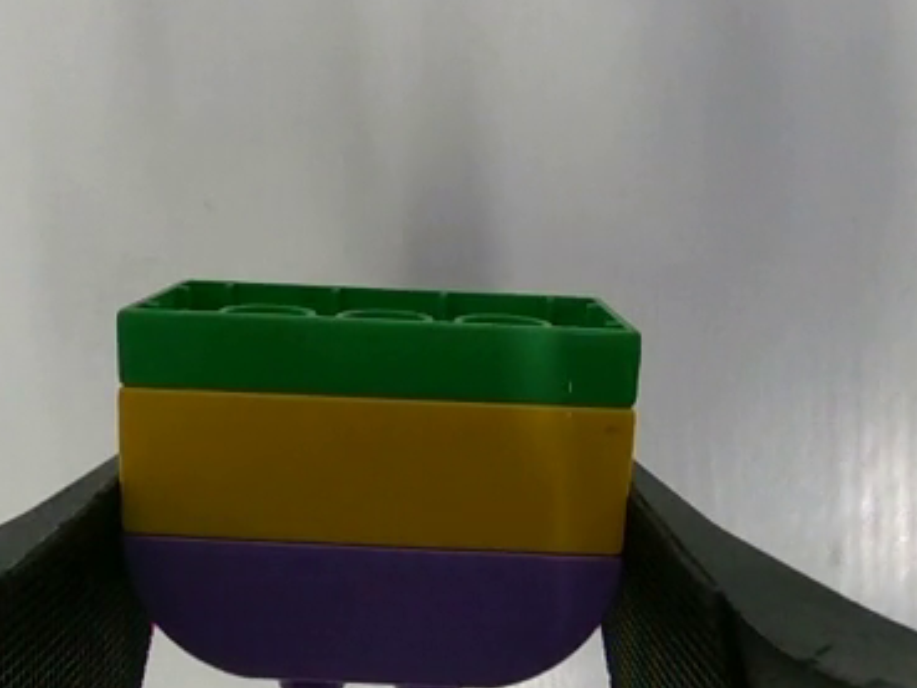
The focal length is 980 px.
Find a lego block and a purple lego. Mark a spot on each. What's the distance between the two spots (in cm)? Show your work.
Lego block: pixel (391, 344), depth: about 11.7 cm
Purple lego: pixel (309, 617), depth: about 12.3 cm
Offset across the image: about 3.6 cm
Depth offset = 12.3 - 11.7 = 0.6 cm
Total distance = sqrt(offset across the image^2 + depth offset^2) = sqrt(3.6^2 + 0.6^2) = 3.6 cm
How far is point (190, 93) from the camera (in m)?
0.271
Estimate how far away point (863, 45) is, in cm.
23.9
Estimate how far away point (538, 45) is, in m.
0.253
